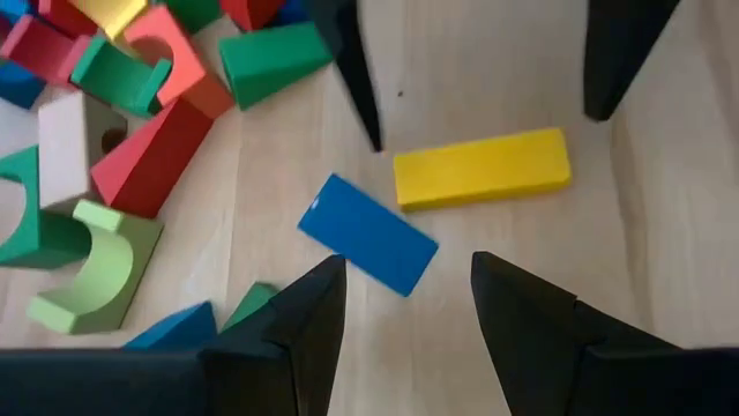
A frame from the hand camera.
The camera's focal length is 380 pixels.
Give your best guess for how wide the blue block at (348, 221) is.
A: 0.03 metres B: 0.04 metres C: 0.06 metres
A: 0.03 metres

How long does the yellow bar at (509, 166) measure from end to end?
A: 0.21 metres B: 0.12 metres C: 0.08 metres
C: 0.08 metres

Check the length of the blue block at (348, 221).
A: 0.06 metres B: 0.03 metres C: 0.02 metres D: 0.11 metres
A: 0.06 metres

The yellow bar at (509, 166) width?
A: 0.03 metres B: 0.05 metres C: 0.01 metres
A: 0.03 metres

Depth reading at the blue block at (348, 221)?
A: 0.24 metres B: 0.17 metres
B: 0.17 metres

Report the longest visible dimension of the red block at (136, 173).
A: 0.04 metres B: 0.06 metres C: 0.11 metres
B: 0.06 metres

How far is the yellow bar at (509, 166) from where the picture was taken?
A: 0.08 metres B: 0.16 metres
B: 0.16 metres

